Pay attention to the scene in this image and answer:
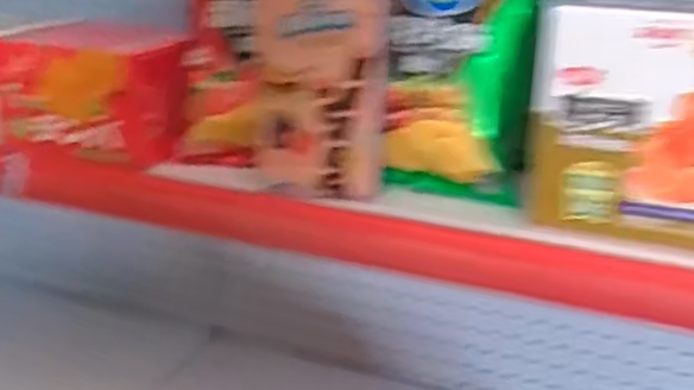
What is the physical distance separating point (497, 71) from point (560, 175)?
90 millimetres

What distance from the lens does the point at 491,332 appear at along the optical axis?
35.60 inches

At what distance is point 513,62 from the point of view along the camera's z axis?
1.848 feet

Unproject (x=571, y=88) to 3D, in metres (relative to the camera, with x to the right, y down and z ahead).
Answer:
(0.139, -0.066, 0.502)

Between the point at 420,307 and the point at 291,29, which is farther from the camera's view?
the point at 420,307

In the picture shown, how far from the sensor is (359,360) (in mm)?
1191

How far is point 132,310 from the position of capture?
180.6 cm

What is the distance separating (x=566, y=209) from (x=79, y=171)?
409 millimetres

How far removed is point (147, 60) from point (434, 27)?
0.225 m

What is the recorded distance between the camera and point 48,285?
176.9 centimetres

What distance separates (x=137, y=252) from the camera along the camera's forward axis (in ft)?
5.555

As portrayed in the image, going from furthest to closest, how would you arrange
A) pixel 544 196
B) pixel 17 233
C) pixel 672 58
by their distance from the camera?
pixel 17 233 → pixel 544 196 → pixel 672 58

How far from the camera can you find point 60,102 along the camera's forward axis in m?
0.637

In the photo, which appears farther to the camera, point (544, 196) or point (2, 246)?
point (2, 246)

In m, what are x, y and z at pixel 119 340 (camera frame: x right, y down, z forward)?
(-0.516, 0.330, 1.849)

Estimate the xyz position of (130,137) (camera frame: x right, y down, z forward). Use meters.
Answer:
(-0.172, -0.046, 0.642)

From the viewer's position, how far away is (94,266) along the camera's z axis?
1711 mm

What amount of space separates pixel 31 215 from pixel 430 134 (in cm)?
123.6

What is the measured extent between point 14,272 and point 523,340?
4.014 ft

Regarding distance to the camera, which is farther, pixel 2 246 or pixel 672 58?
pixel 2 246

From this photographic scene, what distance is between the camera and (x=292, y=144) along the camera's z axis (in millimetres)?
572

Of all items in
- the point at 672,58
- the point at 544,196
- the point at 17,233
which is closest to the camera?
the point at 672,58

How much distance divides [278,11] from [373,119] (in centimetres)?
9.7
